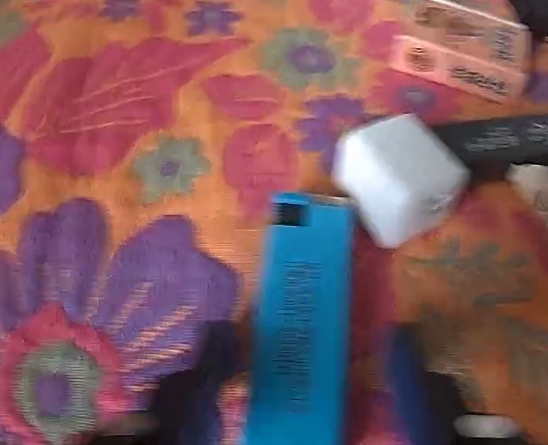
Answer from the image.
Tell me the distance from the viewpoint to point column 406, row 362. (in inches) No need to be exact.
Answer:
Point column 406, row 362 sits about 4 in away.
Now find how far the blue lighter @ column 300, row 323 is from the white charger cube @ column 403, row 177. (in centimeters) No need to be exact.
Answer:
Close to 5 cm.
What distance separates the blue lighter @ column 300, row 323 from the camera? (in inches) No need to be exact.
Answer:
Maybe 5 in.
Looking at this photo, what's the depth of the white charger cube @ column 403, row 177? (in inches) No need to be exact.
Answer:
5 in from the camera.
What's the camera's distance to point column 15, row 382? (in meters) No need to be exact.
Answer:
0.12 m or so.
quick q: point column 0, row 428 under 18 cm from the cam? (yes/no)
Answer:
yes
